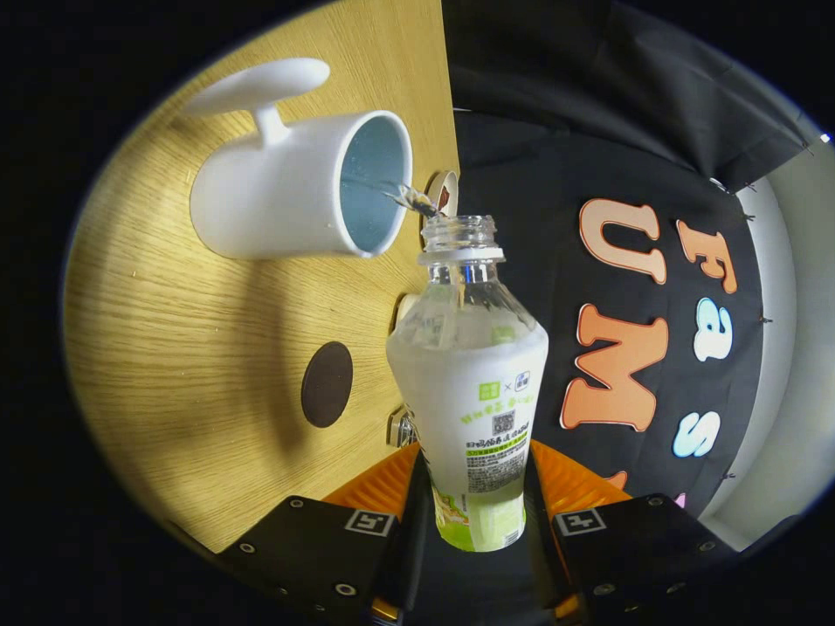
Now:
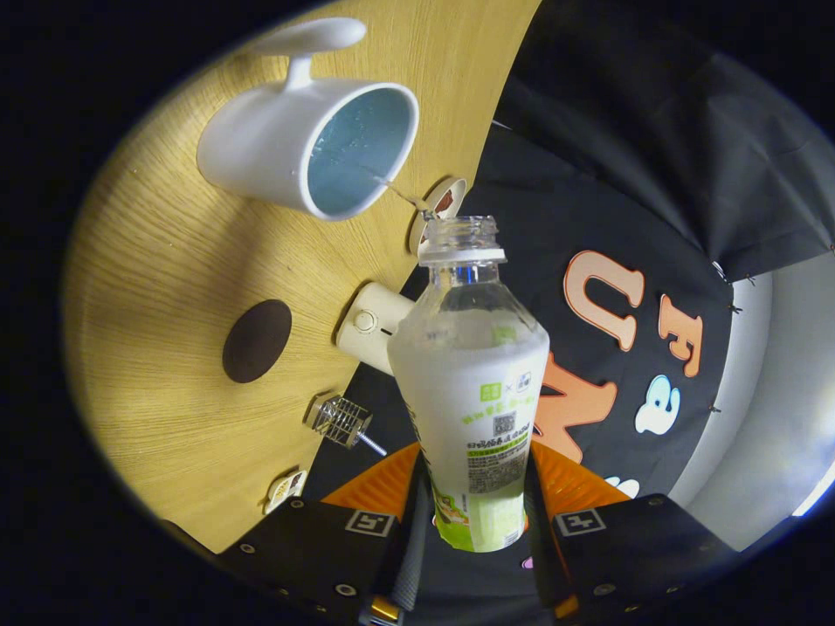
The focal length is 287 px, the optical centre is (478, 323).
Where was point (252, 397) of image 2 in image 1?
[338, 437]
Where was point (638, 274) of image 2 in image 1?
[647, 208]
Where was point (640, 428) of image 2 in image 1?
[702, 356]
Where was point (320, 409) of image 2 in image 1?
[400, 427]
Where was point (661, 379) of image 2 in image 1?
[705, 302]
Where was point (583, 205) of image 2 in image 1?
[568, 159]
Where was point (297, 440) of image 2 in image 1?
hidden
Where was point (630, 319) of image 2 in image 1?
[655, 252]
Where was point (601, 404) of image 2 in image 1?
[657, 342]
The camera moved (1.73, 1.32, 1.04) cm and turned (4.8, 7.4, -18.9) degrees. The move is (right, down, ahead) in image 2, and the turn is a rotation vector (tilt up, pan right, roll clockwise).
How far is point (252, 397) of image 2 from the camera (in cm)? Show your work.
Match in image 1: (338, 437)
Lens distortion: too large to triangulate
Estimated depth ≈ 24.5 cm
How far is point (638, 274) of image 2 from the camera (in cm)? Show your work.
Match in image 1: (647, 208)
Lens distortion: too large to triangulate
Estimated depth ≈ 90.6 cm
